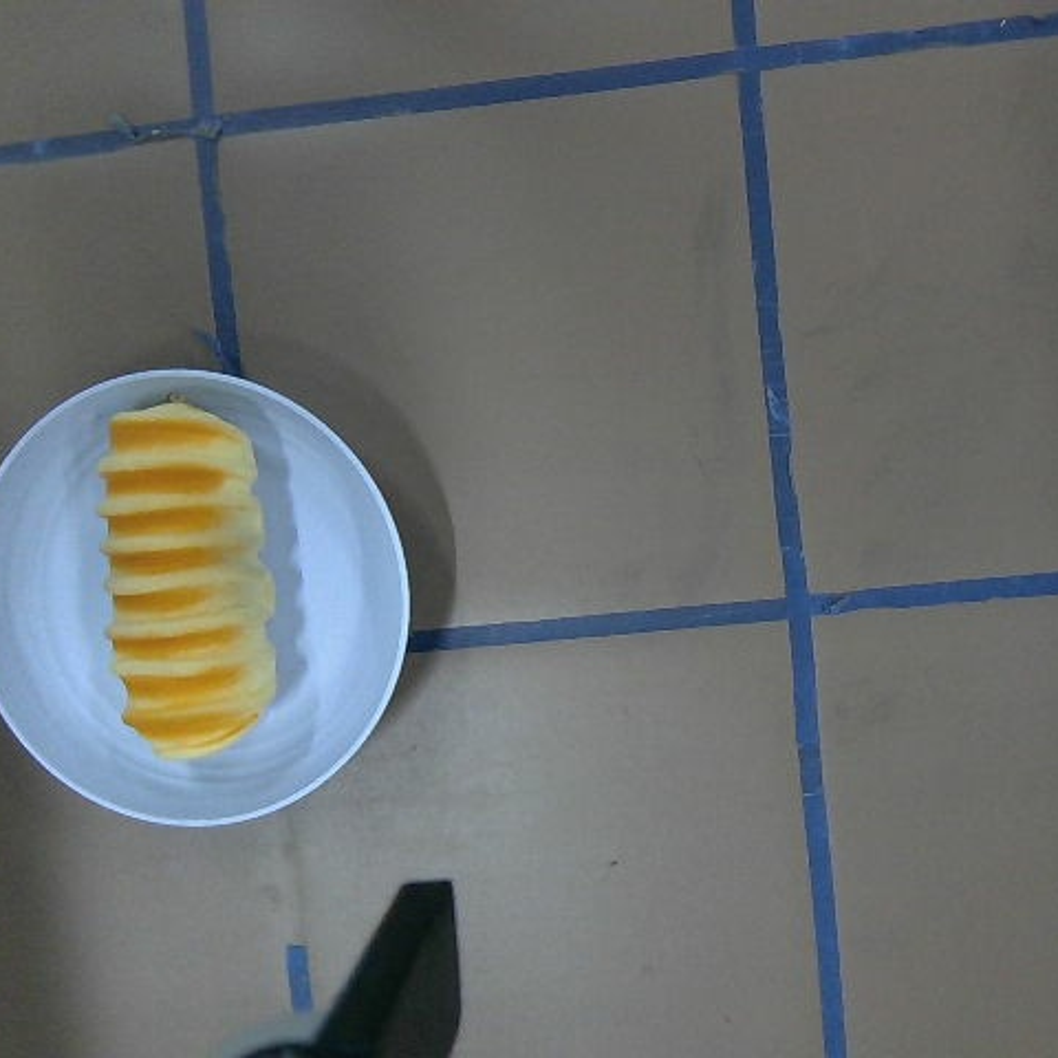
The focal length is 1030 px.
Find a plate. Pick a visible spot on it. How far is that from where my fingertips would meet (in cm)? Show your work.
Where the fingertips would meet: at (760, 898), depth ≈ 16.0 cm
Plate: at (331, 552), depth ≈ 46.5 cm
Forward = object depth - fingertip depth = 46.5 - 16.0 = 30.5 cm
Right of the fingertips ≈ -17.2 cm
Down from the fingertips ≈ -4.7 cm
Distance = sqrt(forward^2 + right^2 + down^2) = sqrt(30.5^2 + (-17.2)^2 + (-4.7)^2) = 35.3 cm
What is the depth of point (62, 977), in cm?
49.1
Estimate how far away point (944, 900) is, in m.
0.463
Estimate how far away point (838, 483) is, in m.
0.454
